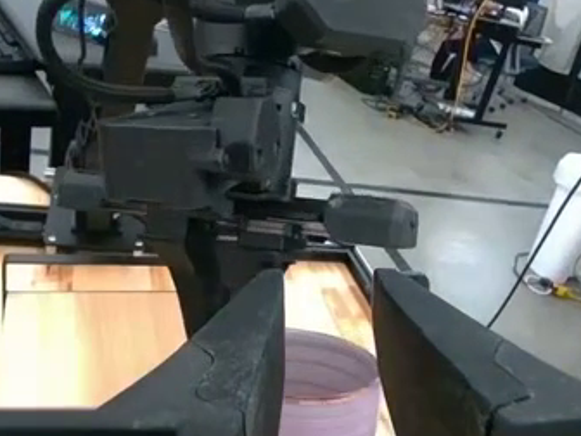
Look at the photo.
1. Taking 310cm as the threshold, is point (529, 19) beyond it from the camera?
Yes.
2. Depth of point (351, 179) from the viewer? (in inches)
I'd say 134.9in.
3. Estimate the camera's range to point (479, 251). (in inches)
116.8in, roughly.
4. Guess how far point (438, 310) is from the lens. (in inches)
Approximately 3.4in.
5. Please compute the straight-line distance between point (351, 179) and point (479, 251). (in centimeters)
Around 87.7cm.
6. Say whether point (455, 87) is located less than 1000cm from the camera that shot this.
Yes.
